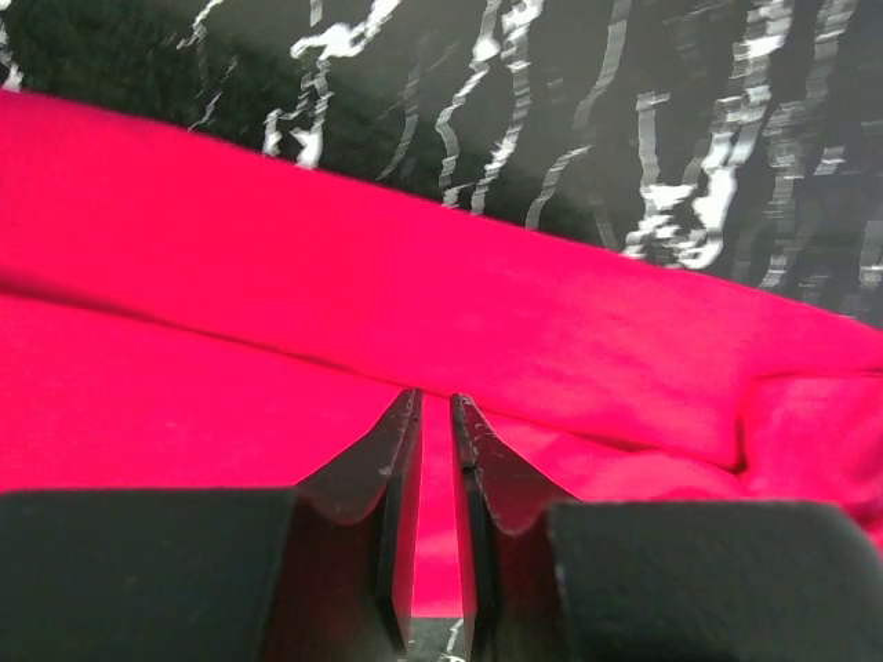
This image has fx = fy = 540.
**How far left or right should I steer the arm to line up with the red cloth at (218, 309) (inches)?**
3 in to the left

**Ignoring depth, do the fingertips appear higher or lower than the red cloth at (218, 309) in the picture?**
lower

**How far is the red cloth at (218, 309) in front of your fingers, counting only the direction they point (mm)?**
44 mm

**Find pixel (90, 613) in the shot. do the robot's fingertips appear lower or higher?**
higher

